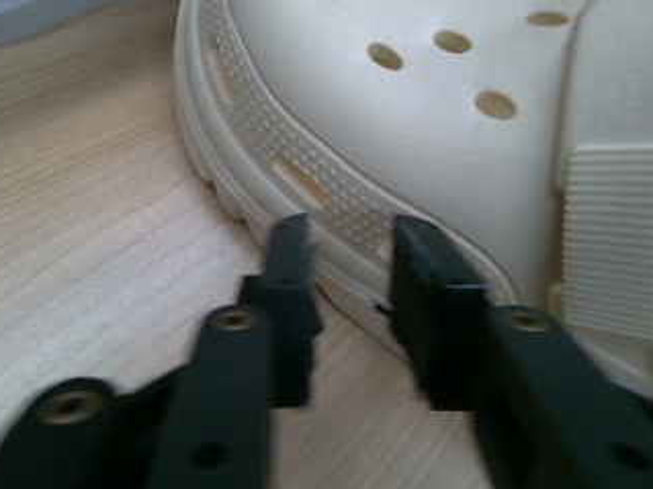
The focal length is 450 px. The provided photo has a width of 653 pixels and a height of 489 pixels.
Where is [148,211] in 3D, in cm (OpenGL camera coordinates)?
(-5.7, 1.0, -13.9)

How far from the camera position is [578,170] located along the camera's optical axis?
89 millimetres

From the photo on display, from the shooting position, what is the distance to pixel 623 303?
3.59 inches

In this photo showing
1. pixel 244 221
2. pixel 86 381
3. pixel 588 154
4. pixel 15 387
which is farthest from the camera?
pixel 244 221

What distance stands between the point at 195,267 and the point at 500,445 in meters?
0.099

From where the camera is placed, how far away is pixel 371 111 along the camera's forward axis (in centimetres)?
10.7

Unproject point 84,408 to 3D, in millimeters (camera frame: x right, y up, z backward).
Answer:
(-33, -22, -59)

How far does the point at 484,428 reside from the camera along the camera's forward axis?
0.074 metres

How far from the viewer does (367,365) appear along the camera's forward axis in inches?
5.64

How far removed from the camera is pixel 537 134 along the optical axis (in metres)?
0.097

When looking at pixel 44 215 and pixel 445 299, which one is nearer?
pixel 445 299

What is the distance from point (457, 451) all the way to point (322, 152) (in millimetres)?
103

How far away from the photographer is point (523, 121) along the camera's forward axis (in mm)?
98

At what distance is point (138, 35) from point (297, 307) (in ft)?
0.449

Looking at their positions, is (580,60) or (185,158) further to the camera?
(185,158)

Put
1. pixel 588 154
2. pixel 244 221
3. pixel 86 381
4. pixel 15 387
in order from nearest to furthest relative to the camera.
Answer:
pixel 86 381
pixel 588 154
pixel 15 387
pixel 244 221

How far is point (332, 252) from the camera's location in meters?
0.120

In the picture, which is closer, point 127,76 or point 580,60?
point 580,60

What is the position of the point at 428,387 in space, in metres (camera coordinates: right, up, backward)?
(0.018, -0.026, -0.080)

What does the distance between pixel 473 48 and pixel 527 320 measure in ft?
0.222

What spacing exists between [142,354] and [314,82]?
3.47 inches

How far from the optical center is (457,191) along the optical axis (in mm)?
105

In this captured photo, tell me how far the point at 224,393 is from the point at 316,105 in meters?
0.076
